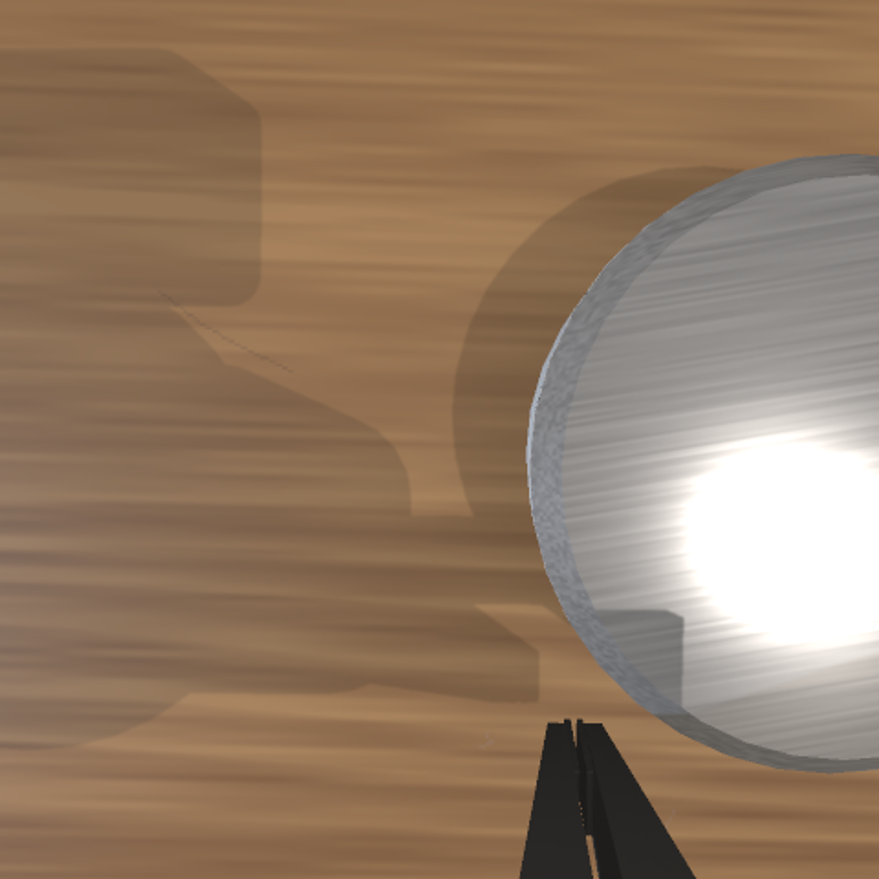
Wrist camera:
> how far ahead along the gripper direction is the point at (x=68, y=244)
About 0.8 inches.
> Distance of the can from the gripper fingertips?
About 2.3 inches.
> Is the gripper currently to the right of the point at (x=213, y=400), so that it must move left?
Yes.
